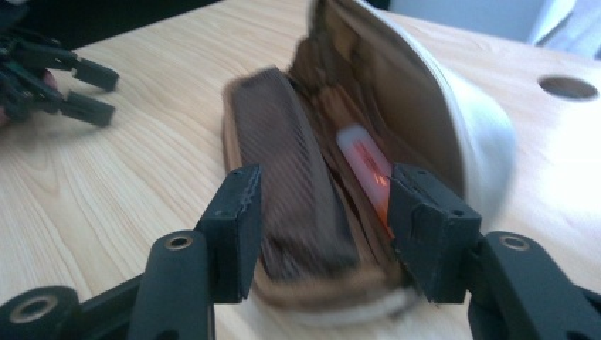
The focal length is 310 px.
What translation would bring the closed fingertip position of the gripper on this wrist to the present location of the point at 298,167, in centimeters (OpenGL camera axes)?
(-1.0, 0.8, -6.5)

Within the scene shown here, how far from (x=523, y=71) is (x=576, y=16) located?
2293 millimetres

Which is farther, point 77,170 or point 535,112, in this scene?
point 535,112

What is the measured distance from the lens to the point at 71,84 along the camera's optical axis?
0.374 metres

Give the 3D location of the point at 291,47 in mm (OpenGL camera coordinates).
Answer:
(-12, 166, -418)

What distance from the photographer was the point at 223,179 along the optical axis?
24.7 cm

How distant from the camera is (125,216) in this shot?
22.6cm

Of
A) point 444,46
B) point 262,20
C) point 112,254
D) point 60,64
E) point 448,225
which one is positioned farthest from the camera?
point 262,20

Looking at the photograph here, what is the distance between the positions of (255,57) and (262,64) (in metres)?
0.025

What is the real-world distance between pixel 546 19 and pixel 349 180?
1.879 metres

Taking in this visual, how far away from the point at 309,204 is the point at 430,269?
0.288ft

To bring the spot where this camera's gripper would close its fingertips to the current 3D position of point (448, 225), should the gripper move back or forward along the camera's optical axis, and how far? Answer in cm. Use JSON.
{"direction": "back", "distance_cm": 4.3}

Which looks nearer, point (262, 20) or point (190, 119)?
point (190, 119)

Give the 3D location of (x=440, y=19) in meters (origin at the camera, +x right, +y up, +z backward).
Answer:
(0.751, 0.807, -1.640)

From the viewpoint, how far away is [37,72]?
0.311 meters

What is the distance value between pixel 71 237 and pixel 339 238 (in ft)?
0.633

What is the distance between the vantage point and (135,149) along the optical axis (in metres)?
0.281

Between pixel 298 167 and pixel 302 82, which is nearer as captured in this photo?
pixel 298 167

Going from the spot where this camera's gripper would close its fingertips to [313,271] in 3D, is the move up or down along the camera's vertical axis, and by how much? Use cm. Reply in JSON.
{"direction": "down", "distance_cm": 4.0}

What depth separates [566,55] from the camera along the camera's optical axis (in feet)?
1.178

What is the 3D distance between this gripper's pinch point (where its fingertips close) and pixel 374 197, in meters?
0.097

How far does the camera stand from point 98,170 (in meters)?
0.263

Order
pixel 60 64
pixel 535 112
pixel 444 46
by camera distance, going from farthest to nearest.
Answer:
pixel 444 46
pixel 60 64
pixel 535 112

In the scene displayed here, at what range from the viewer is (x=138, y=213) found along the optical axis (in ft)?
0.746

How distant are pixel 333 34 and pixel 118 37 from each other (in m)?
0.410

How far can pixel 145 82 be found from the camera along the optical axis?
0.371m

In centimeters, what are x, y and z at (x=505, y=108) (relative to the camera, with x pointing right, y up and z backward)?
(19.7, 5.9, -29.3)
